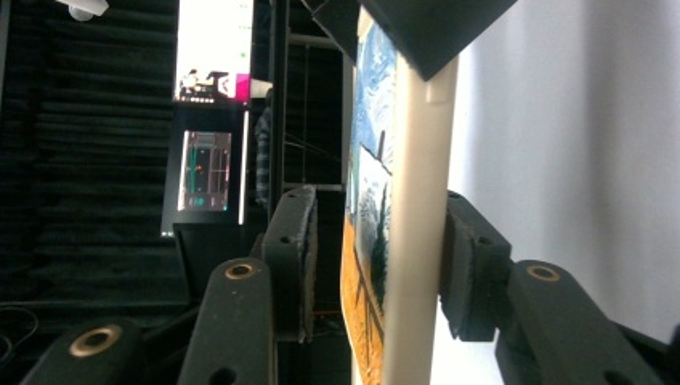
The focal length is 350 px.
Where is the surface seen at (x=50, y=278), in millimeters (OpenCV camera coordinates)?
(-1441, 426, 1717)

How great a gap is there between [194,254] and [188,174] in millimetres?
375

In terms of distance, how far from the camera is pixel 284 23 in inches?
50.53

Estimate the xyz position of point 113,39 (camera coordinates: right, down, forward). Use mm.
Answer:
(-1225, -828, 1861)

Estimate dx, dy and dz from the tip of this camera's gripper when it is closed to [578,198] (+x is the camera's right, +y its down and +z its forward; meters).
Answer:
(0.090, -0.005, 0.030)

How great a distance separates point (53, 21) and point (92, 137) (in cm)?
64.6

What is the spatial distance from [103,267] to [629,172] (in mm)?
2132

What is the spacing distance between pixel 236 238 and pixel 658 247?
56.11 inches

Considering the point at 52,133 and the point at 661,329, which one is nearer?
the point at 661,329

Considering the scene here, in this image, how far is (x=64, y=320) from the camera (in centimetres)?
170.8

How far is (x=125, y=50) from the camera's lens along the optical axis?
186.7cm

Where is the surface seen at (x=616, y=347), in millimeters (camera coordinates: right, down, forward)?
(41, 23, 51)

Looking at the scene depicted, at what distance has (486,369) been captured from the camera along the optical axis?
0.197 meters

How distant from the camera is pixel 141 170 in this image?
1.830 metres

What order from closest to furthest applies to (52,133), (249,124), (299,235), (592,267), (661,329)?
(299,235), (661,329), (592,267), (249,124), (52,133)

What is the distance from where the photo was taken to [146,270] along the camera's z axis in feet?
5.879

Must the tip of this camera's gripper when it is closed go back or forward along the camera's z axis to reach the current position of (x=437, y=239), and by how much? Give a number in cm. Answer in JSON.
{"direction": "back", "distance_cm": 2.9}

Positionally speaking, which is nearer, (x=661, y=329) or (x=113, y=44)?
(x=661, y=329)

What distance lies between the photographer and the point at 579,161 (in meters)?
0.144

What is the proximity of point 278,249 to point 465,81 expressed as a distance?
0.642 feet

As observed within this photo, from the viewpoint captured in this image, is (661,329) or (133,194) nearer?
(661,329)

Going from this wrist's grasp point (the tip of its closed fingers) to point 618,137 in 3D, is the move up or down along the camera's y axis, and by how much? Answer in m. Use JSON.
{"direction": "up", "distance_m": 0.028}

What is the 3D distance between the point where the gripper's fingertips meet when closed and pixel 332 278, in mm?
1428

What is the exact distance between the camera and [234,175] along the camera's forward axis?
158.4 centimetres

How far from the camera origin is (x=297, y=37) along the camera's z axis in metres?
1.814

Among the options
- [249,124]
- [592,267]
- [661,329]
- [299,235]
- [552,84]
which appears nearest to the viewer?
[299,235]

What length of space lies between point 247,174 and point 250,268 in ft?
5.091
